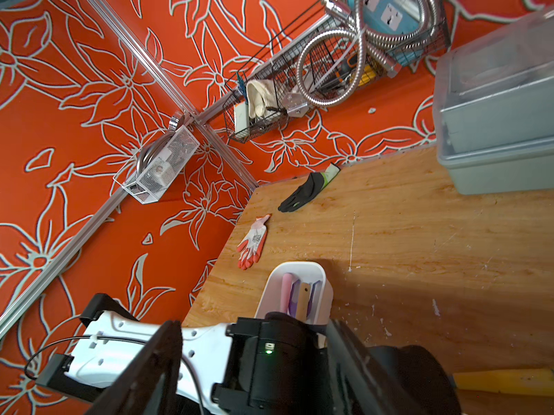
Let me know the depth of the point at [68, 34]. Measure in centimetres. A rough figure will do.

65 cm

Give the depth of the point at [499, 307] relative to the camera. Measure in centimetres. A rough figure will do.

38 cm

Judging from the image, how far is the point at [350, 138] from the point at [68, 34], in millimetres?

927 mm

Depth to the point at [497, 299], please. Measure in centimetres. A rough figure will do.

39 cm

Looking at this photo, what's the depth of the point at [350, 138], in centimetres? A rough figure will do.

77 cm

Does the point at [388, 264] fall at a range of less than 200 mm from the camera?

nope

